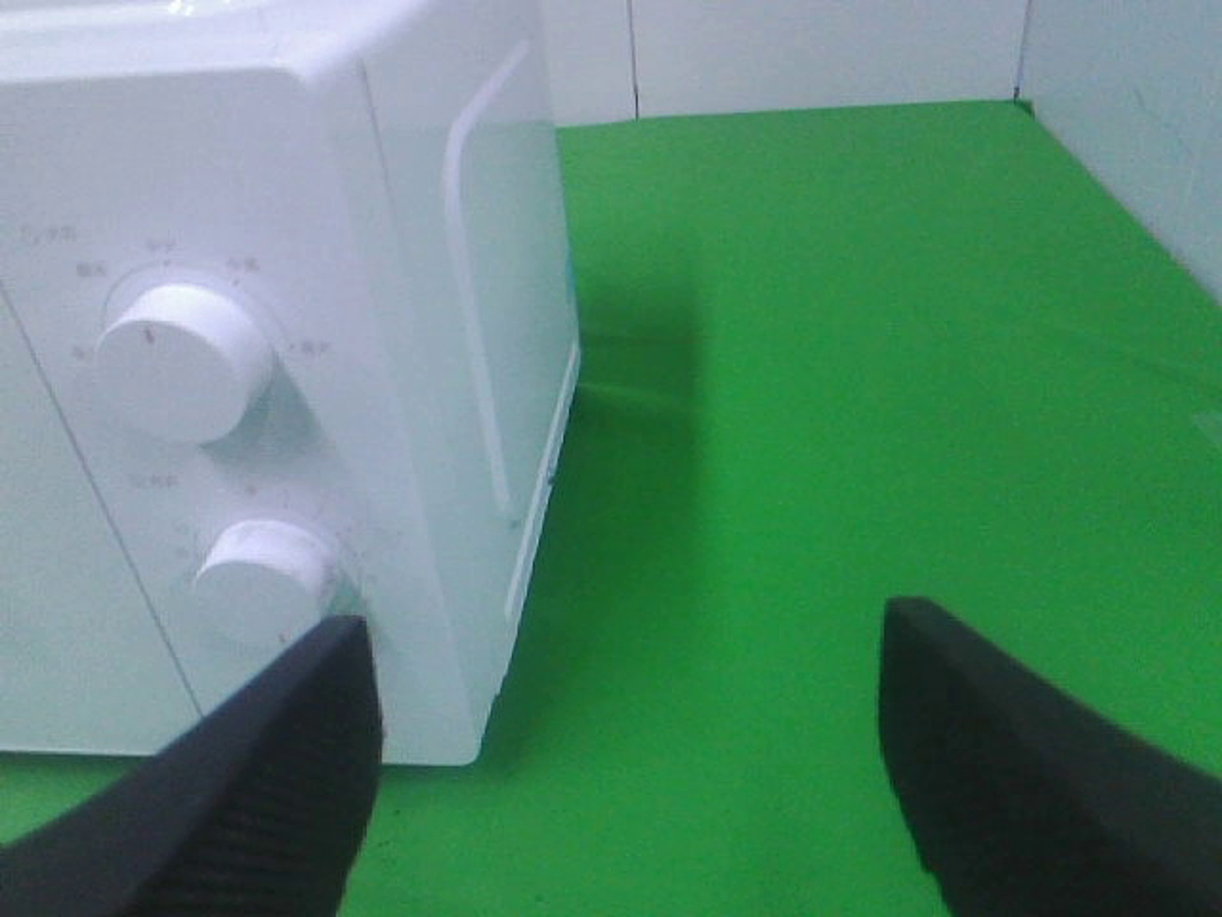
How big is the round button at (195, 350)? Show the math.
True size ≈ 4.0 cm
Opposite edges: (129, 422), (238, 306)
Size in the image = √((238 - 129)² + (422 - 306)²) = 159 px
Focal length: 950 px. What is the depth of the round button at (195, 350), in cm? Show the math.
Depth = focal length × true size / size in the image = 950 × 4.0 / 159 = 23.9 cm
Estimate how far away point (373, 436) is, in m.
0.255
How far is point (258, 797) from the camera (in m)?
0.090
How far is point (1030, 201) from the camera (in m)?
0.802
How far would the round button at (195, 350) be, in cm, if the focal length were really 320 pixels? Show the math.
Depth = focal length × true size / size in the image = 320 × 4.0 / 159 = 8.1 cm
